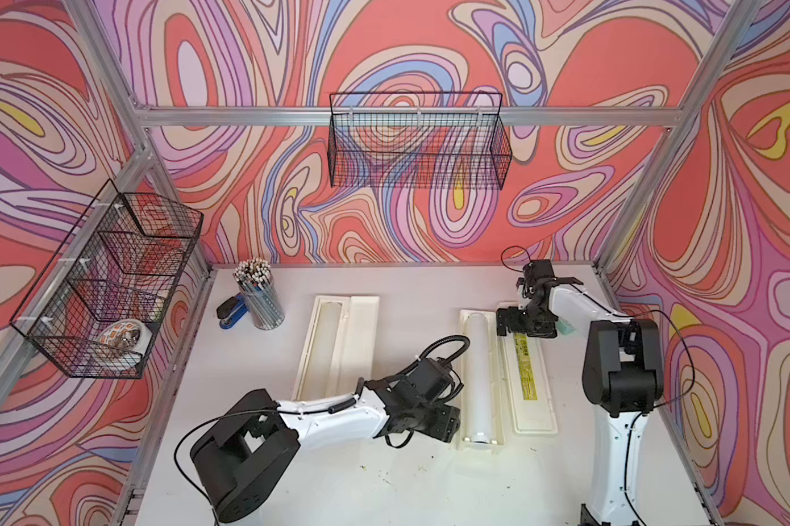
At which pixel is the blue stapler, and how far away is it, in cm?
(230, 312), 107.1 cm
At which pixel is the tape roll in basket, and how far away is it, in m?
(131, 333), 0.744 m
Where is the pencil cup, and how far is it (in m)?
(253, 276), 0.950 m
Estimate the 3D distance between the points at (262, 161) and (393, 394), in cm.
68.3
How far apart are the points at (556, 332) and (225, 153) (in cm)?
89.8
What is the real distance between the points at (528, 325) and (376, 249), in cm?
50.2
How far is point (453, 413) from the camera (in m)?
0.776
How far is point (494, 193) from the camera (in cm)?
109.7
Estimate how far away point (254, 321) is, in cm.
106.3
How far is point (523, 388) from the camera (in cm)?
93.1
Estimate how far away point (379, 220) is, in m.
1.155
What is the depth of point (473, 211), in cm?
113.8
